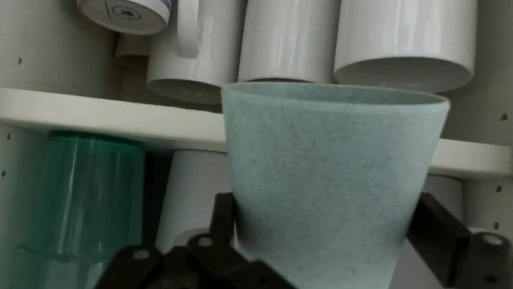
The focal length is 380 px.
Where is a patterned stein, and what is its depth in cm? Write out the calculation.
Position in the image: (125, 7)
Endpoints: (77, 5), (171, 5)
Size in the image = 171 - 77 = 94 px
Physical size ≈ 7.1 cm
Distance from the camera = focal length · physical size / size in the image = 380 · 7.1 / 94 = 28.7 cm
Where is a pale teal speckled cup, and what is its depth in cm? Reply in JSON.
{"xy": [333, 151], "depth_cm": 11.9}
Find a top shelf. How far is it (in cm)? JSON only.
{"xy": [99, 120], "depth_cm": 22.0}
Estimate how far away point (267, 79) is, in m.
0.335
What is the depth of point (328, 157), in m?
0.120
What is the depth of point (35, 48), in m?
0.270
